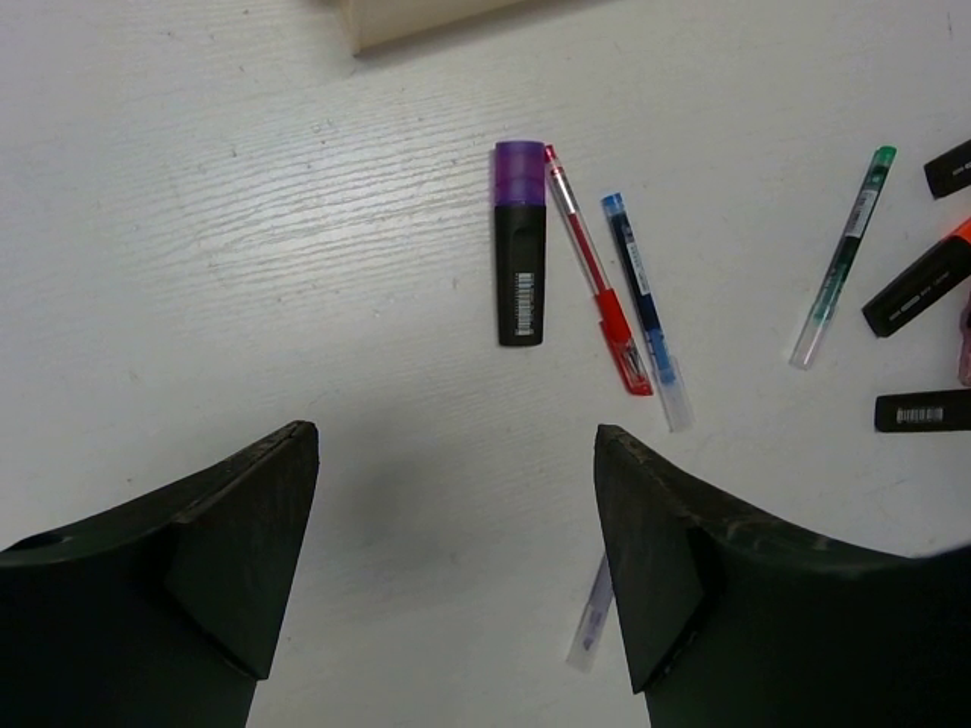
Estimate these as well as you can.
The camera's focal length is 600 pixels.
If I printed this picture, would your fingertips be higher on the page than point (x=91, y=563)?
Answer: Yes.
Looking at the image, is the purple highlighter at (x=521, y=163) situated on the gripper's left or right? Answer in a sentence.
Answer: To center on the purple highlighter at (x=521, y=163), the arm must translate right.
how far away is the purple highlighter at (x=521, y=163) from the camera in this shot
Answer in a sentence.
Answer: The purple highlighter at (x=521, y=163) appears at a camera distance of 11.9 in.
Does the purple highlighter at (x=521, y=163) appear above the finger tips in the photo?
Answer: Yes.
